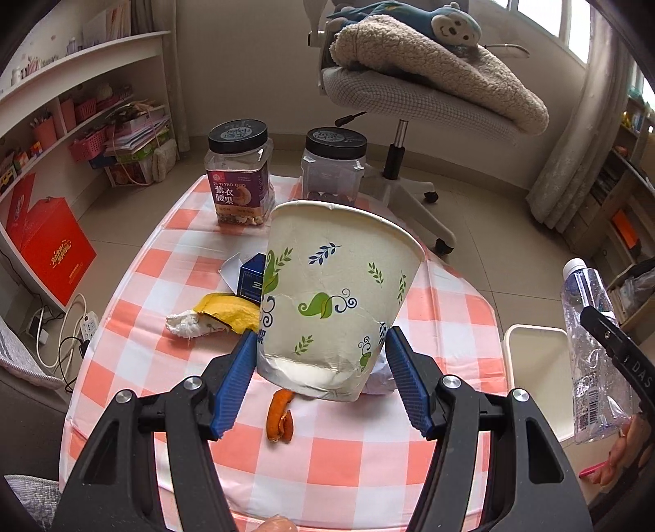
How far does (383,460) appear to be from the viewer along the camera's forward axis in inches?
8.54

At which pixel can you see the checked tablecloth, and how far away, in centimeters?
[327, 458], 21.8 centimeters

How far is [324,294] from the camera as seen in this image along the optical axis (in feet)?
0.329

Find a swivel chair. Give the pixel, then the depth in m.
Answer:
[409,102], 0.345 m

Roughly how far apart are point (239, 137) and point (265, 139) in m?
0.044

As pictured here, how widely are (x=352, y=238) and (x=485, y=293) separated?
2.680ft

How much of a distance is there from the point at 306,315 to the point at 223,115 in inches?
52.74

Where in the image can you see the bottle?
[589,343]

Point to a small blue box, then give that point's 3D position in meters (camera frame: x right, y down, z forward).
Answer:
[251, 278], at (-0.086, 0.009, 0.300)

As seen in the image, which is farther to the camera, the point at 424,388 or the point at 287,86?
the point at 287,86

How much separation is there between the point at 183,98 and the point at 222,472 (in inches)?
55.46

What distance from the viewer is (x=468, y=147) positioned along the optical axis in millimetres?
1056

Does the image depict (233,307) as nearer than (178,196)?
Yes

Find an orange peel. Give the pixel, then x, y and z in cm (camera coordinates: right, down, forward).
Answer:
[280,415], at (-4.4, 15.2, 23.2)

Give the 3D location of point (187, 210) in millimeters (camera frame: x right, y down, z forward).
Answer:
(-274, -123, 451)

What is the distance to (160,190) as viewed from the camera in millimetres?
946

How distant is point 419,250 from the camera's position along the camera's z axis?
0.372 feet

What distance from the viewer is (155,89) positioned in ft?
2.608

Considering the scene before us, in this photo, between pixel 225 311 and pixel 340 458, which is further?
pixel 225 311

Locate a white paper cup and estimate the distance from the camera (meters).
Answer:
(333, 298), 0.100 meters

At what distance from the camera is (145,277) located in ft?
1.125

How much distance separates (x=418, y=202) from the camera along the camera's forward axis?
29.90 inches

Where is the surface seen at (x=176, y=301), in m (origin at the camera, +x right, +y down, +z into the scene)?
(-0.214, 0.044, 0.324)
